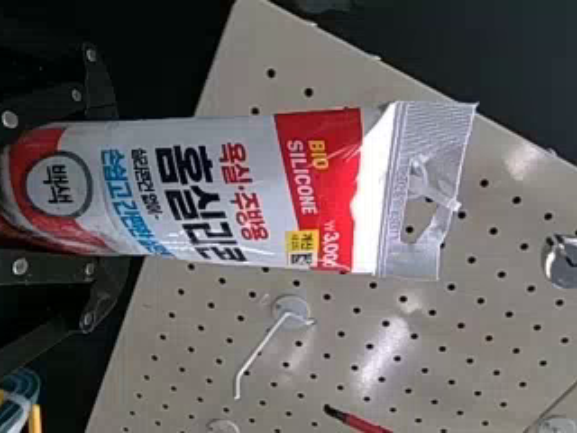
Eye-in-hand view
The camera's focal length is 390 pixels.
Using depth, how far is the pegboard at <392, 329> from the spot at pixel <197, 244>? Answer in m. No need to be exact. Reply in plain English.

They're about 0.29 m apart.

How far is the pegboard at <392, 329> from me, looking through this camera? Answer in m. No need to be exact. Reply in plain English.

Roughly 0.34 m.

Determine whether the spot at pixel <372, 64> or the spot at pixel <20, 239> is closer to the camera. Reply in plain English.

The spot at pixel <20, 239> is nearer.

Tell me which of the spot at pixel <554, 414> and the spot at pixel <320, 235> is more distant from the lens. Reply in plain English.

the spot at pixel <554, 414>

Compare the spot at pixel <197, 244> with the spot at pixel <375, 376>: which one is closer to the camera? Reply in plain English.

The spot at pixel <197, 244>, it seems.

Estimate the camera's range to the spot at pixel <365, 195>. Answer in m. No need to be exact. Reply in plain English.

The camera is 0.08 m from the spot at pixel <365, 195>.

